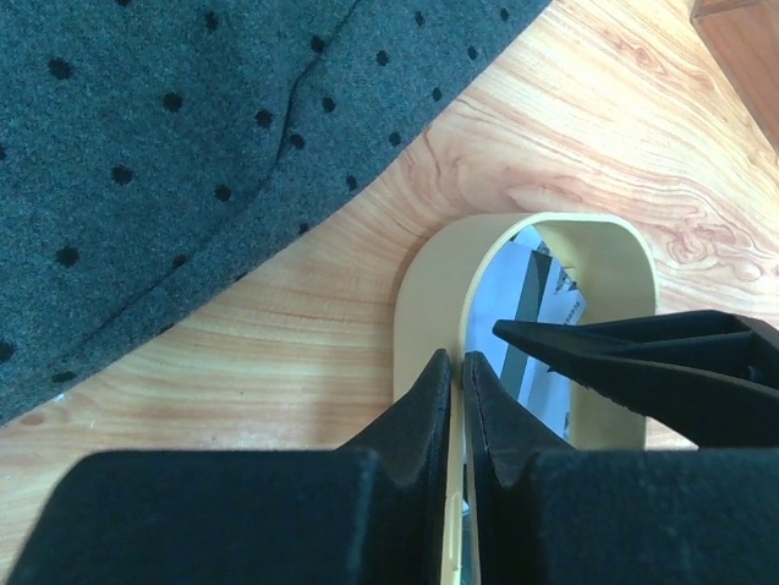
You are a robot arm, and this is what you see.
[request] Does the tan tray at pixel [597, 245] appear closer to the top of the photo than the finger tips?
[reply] Yes.
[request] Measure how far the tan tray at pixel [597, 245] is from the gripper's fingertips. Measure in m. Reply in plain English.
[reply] Roughly 0.097m.
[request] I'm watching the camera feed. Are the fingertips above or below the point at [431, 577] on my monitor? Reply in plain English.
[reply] The fingertips appear above the point at [431, 577] in the 2D image.
